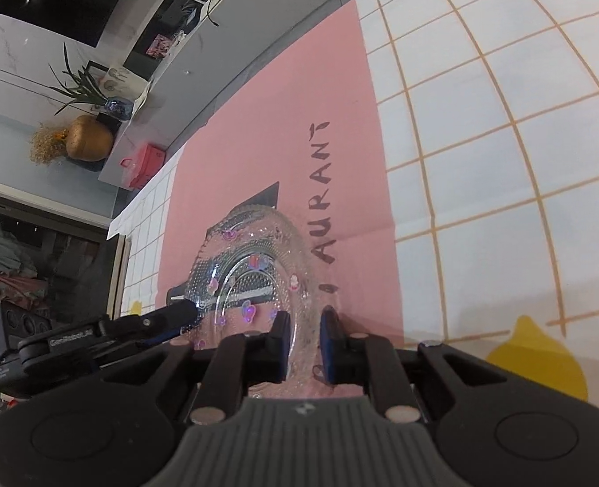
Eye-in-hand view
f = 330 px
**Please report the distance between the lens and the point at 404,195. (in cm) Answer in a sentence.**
The distance between the lens and the point at 404,195 is 15.7 centimetres.

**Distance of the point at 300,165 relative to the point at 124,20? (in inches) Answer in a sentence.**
The point at 124,20 and the point at 300,165 are 66.7 inches apart.

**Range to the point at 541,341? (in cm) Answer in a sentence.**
Measured from the camera, the point at 541,341 is 9.6 centimetres away.

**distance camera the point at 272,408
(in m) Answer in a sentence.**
In camera coordinates, the point at 272,408 has a depth of 0.058 metres.

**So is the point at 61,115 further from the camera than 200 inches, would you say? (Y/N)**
N

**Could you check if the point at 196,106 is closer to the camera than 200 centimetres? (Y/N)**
Y

